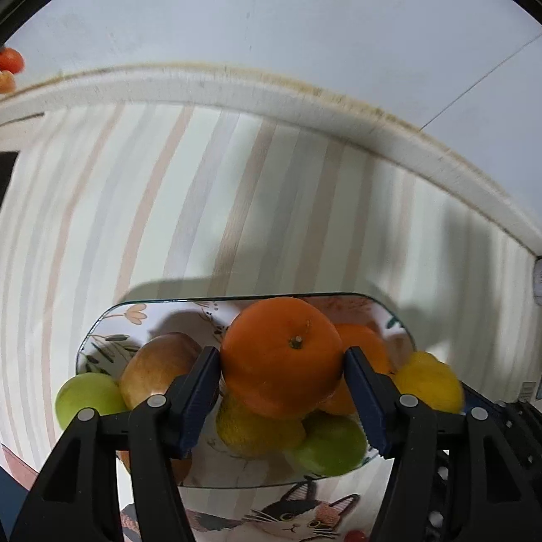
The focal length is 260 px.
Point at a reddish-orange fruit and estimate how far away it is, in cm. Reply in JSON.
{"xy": [282, 358], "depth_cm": 10.4}
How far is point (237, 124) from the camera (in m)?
0.20
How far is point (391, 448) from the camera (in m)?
0.06
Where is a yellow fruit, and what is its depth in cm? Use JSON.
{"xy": [428, 379], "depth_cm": 13.3}
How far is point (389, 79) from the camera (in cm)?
13.0
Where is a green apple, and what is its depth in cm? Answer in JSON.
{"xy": [333, 448], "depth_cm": 14.4}
